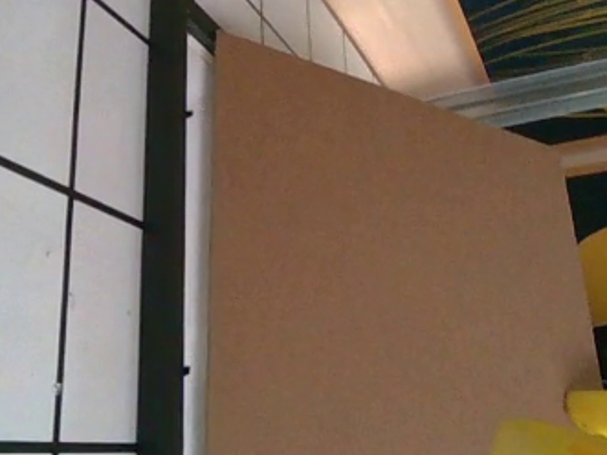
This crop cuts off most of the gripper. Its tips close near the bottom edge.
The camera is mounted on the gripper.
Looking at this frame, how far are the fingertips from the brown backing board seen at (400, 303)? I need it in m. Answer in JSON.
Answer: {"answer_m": 0.344}
